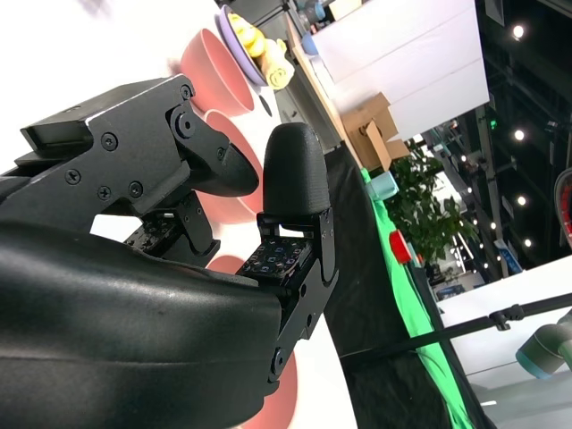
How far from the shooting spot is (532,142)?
3.669 m

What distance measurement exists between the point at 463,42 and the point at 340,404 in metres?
2.383

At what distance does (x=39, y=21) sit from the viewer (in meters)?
0.278

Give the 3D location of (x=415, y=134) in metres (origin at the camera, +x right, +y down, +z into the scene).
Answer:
(0.914, -0.594, 2.539)

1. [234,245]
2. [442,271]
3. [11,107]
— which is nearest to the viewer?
[11,107]

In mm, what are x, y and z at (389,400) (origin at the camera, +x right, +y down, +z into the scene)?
(216, 395, 750)

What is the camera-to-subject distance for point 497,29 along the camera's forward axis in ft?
11.510

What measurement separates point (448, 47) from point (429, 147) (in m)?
2.082

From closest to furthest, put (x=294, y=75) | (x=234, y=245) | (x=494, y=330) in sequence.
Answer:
1. (x=234, y=245)
2. (x=494, y=330)
3. (x=294, y=75)

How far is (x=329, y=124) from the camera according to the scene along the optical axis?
207.2 cm

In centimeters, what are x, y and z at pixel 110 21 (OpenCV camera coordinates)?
(-19.6, -21.5, 38.3)

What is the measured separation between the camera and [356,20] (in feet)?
6.583

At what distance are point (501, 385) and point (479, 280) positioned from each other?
2.982m

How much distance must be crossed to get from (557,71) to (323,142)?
100.83 inches

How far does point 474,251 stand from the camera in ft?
13.615

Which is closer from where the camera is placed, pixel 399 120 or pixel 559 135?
pixel 399 120

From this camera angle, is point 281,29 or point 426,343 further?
point 281,29

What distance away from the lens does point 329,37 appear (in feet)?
6.716

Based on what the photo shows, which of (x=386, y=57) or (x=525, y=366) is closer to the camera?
(x=525, y=366)

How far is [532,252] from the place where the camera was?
400.9 centimetres

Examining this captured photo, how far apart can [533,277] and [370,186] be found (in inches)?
43.39

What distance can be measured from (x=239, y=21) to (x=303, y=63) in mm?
1139

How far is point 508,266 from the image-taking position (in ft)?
13.313
